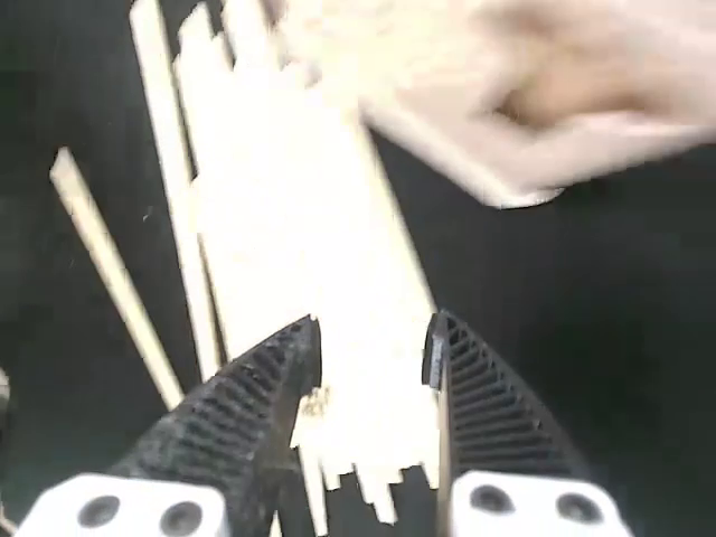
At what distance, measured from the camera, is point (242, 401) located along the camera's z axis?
0.334ft

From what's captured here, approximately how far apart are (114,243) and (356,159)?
4.75 inches

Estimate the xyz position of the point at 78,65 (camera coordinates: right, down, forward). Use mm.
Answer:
(-139, -97, 241)

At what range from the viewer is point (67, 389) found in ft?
0.78

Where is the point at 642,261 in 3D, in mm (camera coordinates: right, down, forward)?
(136, -4, 253)

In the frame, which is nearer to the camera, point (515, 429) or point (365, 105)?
point (515, 429)

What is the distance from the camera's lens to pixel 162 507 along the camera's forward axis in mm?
72

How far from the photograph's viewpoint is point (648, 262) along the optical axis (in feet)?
0.83

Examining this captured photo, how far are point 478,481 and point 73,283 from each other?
0.737 ft

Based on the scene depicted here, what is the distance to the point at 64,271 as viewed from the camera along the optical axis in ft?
0.78

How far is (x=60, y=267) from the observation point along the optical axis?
9.36 inches

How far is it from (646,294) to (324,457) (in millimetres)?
177

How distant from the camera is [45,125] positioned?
0.789 feet

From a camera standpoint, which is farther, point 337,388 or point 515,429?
point 337,388

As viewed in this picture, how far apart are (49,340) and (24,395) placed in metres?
0.03

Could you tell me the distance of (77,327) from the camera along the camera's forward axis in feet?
0.78

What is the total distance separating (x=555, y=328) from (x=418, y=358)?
0.07 m

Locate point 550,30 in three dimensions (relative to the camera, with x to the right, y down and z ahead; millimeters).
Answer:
(48, -64, 136)

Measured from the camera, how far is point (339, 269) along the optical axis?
240 millimetres

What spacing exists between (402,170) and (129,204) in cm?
13.0

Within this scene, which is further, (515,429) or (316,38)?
(316,38)
